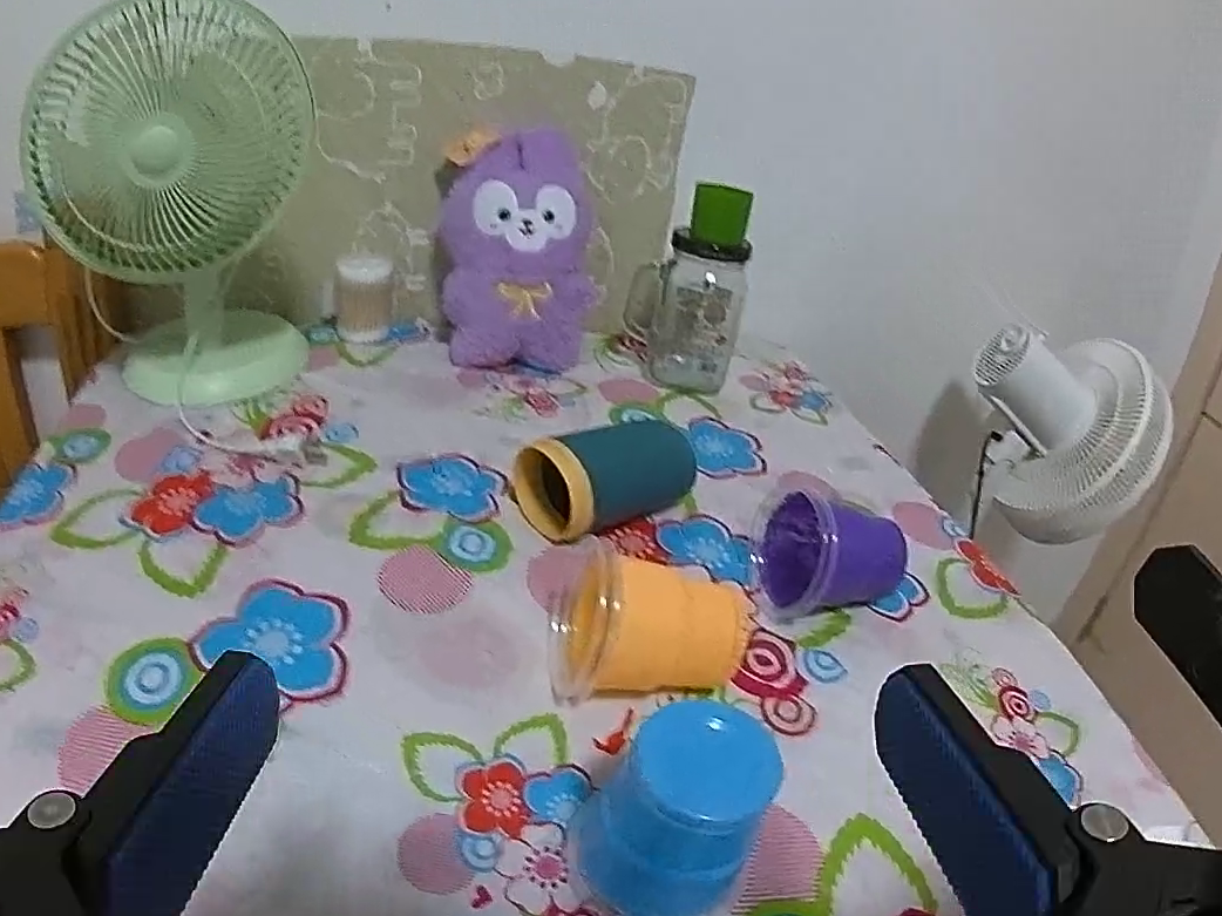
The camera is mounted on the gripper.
Prompt: Is it a mistake to try to cover the purple cup located at x=822, y=551 with a cloth cut exactly to the outline of the purple plush toy located at x=516, y=212?
Response: no

Prompt: If the wrist camera were aimed at the green fan located at x=170, y=117, which way should it pan to aim at the purple cup located at x=822, y=551, right or left?
Response: right

Prompt: Is it correct to say that the green fan located at x=170, y=117 sits farther from the camera than the purple plush toy located at x=516, y=212?
Response: no

Prompt: Moving the center of a region of interest from the purple cup located at x=822, y=551 over to the purple plush toy located at x=516, y=212, is the horizontal move to the left or right?
Response: left

Prompt: Excluding the object nearer the left edge of the view, which one remains, the purple plush toy located at x=516, y=212 or the green fan located at x=170, y=117?
Response: the purple plush toy

